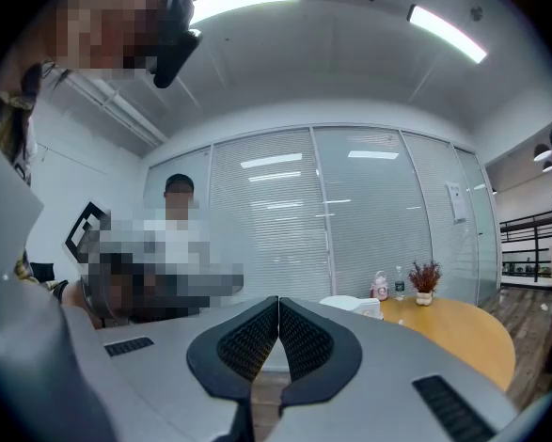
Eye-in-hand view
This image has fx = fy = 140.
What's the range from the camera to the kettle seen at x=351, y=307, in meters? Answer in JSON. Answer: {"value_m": 0.327}
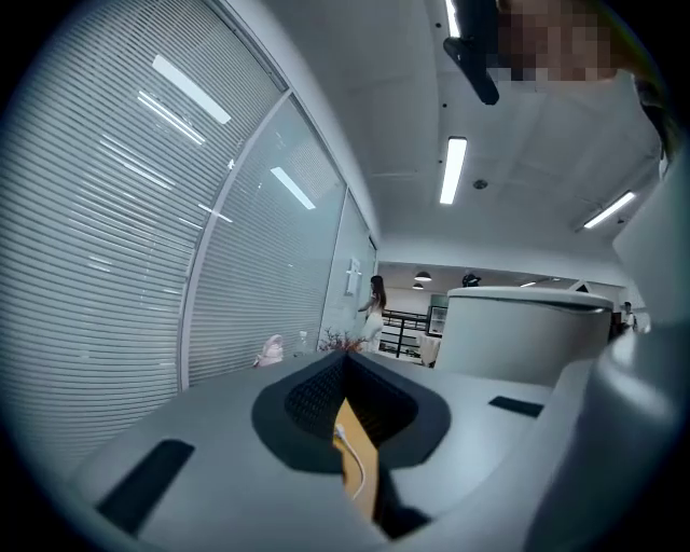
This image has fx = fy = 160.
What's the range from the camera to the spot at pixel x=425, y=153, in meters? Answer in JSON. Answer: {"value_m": 1.956}
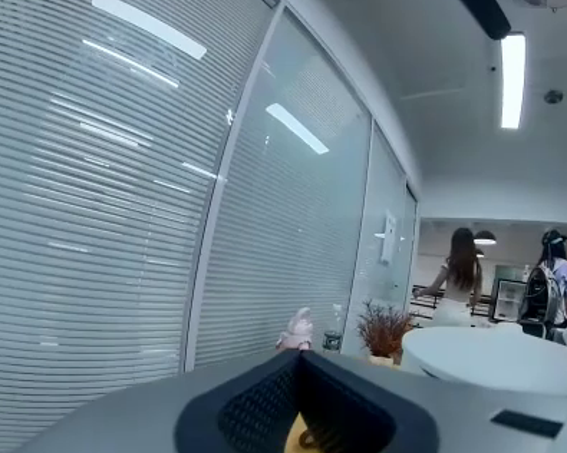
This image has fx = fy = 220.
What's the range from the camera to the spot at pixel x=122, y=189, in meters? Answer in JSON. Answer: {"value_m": 0.490}
